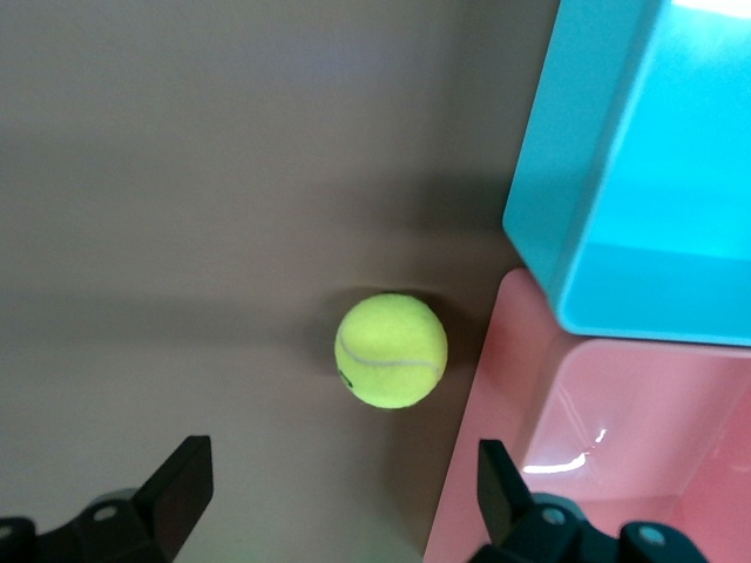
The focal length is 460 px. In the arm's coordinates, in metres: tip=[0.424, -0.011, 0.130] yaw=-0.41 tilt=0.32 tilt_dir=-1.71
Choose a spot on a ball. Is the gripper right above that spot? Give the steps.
Ball: at (390, 351)
Spot straight below the gripper: (340, 291)
Gap right in the picture ≈ 0.025 m
Gap up in the picture ≈ -0.013 m
Picture right, in the arm's axes = (cos(yaw), sin(yaw)) = (cos(-0.41), sin(-0.41)) = (0.917, -0.399)
Picture up, in the arm's axes = (-sin(yaw), cos(yaw)) = (0.399, 0.917)
Move = gap right × picture right + gap up × picture up = 0.025 × (0.917, -0.399) + (-0.013) × (0.399, 0.917) = (0.018, -0.022) m
Goal = tip + move = (0.424, -0.011) + (0.018, -0.022) = (0.442, -0.033) m
Length of the move = √(0.018² + (-0.022)²) = 0.028 m
Lined up (within 0.02 m)? 0.028 ≥ 0.02, so no
